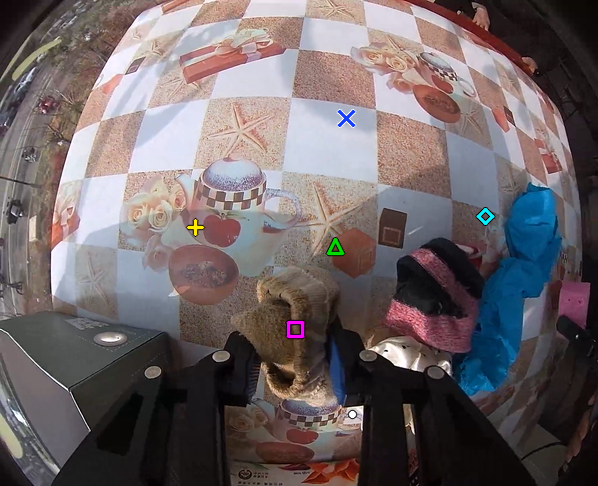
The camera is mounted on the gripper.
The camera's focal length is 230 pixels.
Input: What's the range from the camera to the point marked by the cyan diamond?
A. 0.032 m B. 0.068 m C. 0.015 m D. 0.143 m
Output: D
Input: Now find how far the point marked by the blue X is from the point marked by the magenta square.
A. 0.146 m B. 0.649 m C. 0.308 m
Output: A
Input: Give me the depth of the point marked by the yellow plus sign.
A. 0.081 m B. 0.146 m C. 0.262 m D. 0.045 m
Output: B
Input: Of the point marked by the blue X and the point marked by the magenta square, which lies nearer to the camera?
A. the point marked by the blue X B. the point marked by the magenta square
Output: B
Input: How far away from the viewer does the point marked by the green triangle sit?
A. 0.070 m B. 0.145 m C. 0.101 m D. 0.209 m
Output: B
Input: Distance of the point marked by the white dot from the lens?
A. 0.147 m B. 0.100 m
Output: A
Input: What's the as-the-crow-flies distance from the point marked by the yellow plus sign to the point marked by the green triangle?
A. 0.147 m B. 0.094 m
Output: B
